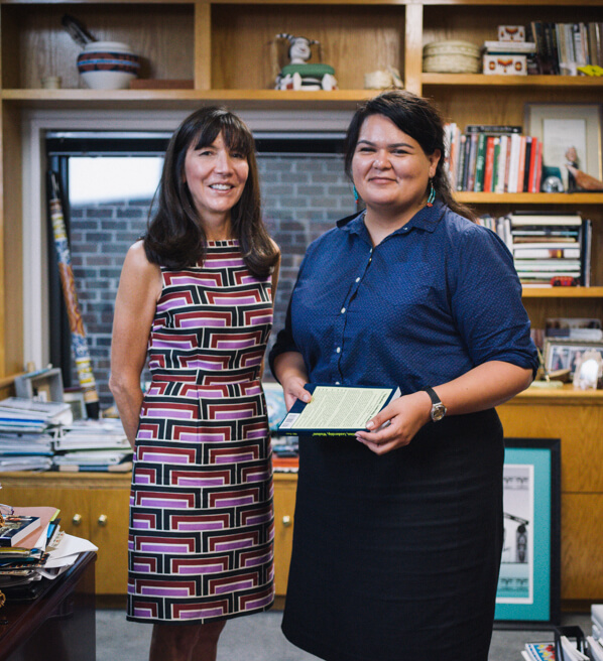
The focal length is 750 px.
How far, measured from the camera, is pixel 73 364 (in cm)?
339

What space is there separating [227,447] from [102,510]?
1.22 meters

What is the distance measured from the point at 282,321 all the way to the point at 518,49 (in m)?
1.47

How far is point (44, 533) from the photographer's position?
144 cm

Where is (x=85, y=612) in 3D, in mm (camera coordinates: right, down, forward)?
(-451, 588, 1569)

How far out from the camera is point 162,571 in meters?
1.71

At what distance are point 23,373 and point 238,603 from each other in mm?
1820

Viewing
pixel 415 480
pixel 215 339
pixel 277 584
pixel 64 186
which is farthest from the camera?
pixel 64 186

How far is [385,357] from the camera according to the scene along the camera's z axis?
1.40 m

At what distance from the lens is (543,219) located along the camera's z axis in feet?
9.75

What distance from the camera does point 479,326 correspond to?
53.4 inches

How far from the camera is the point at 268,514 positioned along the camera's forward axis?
1.86 m

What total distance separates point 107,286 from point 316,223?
97 centimetres

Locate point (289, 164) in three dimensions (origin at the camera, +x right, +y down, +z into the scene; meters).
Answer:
(-0.05, -0.73, 3.32)

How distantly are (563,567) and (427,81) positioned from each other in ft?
6.29

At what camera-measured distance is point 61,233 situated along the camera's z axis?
127 inches

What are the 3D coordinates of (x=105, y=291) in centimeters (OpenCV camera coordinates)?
(-87, -17, 335)

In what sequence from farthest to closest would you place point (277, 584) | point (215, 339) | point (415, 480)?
point (277, 584) > point (215, 339) > point (415, 480)

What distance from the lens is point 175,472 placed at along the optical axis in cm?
171

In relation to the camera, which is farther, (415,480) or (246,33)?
(246,33)

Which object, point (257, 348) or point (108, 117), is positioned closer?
point (257, 348)

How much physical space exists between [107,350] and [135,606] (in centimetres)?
175

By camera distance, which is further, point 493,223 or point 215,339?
point 493,223
